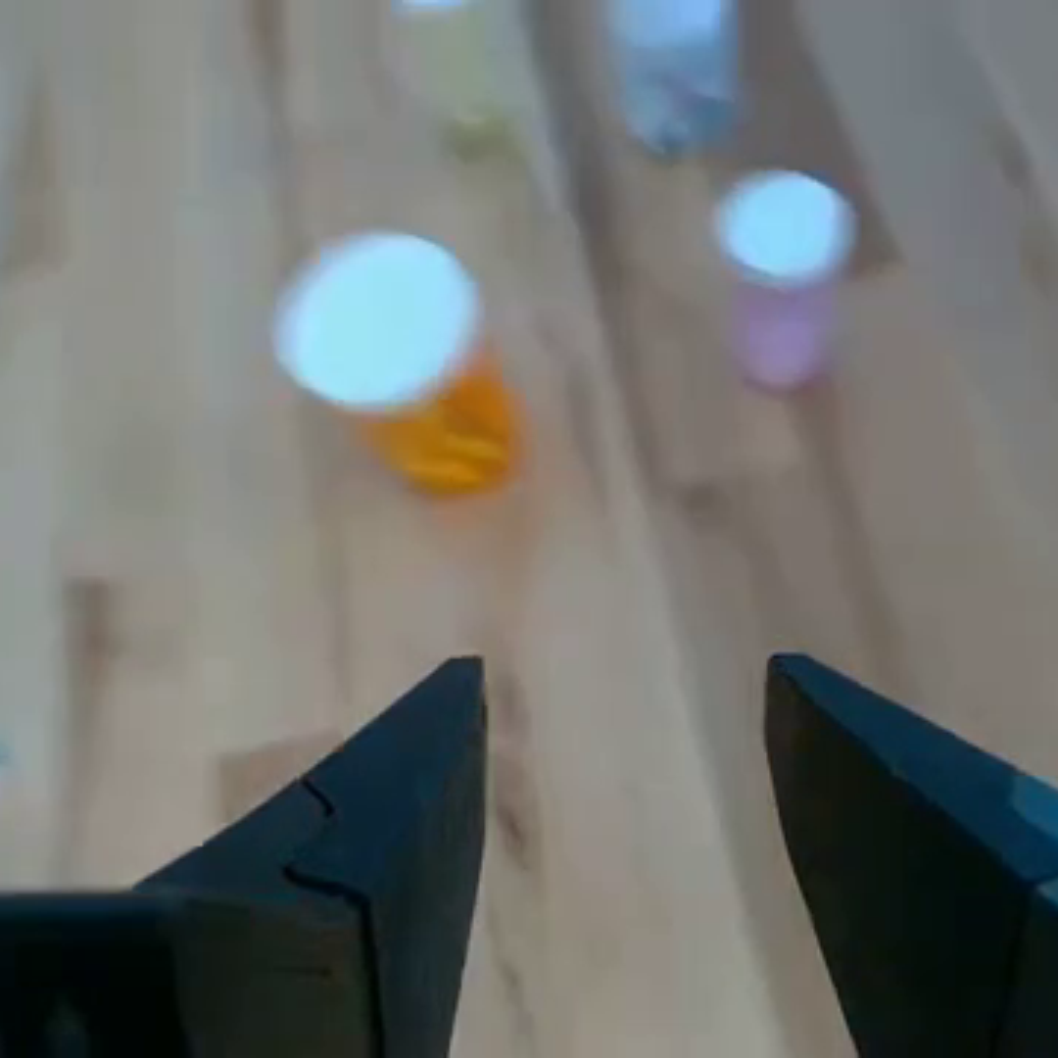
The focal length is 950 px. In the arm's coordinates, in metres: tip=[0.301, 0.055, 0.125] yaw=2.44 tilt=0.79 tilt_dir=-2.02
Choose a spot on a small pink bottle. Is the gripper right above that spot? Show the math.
Small pink bottle: pixel (783, 216)
Where the gripper would land: (724, 822)
Gap right in the picture ≈ 0.027 m
Gap up in the picture ≈ 0.123 m
Picture right, in the arm's axes = (cos(yaw), sin(yaw)) = (cos(2.44), sin(2.44)) = (-0.764, 0.645)
Picture up, in the arm's axes = (-sin(yaw), cos(yaw)) = (-0.645, -0.764)
Move = gap right · picture right + gap up · picture up = 0.027 · (-0.764, 0.645) + 0.123 · (-0.645, -0.764) = (-0.100, -0.077) m
New position = tip + move = (0.301, 0.055) + (-0.100, -0.077) = (0.201, -0.022) m
Distance to move = √((-0.100)² + (-0.077)²) = 0.126 m
Lined up (within 0.02 m)? 0.126 ≥ 0.02, so no
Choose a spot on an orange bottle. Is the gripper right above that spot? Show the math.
Orange bottle: pixel (386, 348)
Where the gripper would land: (724, 822)
Gap right in the picture ≈ -0.064 m
Gap up in the picture ≈ 0.098 m
Picture right, in the arm's axes = (cos(yaw), sin(yaw)) = (cos(2.44), sin(2.44)) = (-0.764, 0.645)
Picture up, in the arm's axes = (-sin(yaw), cos(yaw)) = (-0.645, -0.764)
Move = gap right · picture right + gap up · picture up = -0.064 · (-0.764, 0.645) + 0.098 · (-0.645, -0.764) = (-0.014, -0.116) m
New position = tip + move = (0.301, 0.055) + (-0.014, -0.116) = (0.287, -0.061) m
Distance to move = √((-0.014)² + (-0.116)²) = 0.117 m
Lined up (within 0.02 m)? 0.117 ≥ 0.02, so no
